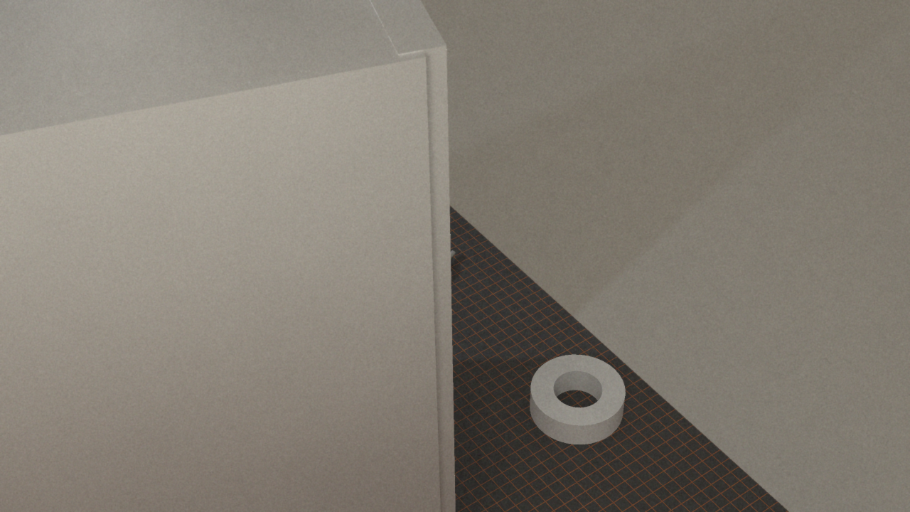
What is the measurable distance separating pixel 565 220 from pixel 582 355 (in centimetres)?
159.9

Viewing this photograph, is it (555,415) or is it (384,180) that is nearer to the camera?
(384,180)

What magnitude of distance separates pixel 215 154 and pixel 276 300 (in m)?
0.067

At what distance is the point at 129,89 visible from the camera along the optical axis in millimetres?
369

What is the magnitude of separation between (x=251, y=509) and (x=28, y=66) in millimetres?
205

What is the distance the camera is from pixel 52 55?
1.258 ft

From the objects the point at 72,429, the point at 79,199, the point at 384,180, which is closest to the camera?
the point at 79,199

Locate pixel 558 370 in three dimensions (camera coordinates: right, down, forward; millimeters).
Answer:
(69, 76, 818)

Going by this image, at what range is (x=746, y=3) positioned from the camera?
118.48 inches

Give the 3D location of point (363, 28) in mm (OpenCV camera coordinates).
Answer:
(-29, -73, 393)

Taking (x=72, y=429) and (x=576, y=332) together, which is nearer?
(x=72, y=429)

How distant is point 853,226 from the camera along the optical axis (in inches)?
94.15

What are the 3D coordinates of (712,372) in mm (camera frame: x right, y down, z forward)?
(443, 200, 2114)

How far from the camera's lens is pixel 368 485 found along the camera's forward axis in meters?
0.510

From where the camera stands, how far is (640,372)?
2116 mm

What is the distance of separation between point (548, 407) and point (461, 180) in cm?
173.6

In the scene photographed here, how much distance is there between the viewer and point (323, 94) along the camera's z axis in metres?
0.378

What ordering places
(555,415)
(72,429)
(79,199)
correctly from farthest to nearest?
1. (555,415)
2. (72,429)
3. (79,199)

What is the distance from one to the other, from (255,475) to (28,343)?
0.115 metres

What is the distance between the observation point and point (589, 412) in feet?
2.596

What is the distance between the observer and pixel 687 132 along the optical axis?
8.606ft

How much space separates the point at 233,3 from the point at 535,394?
45.1 centimetres
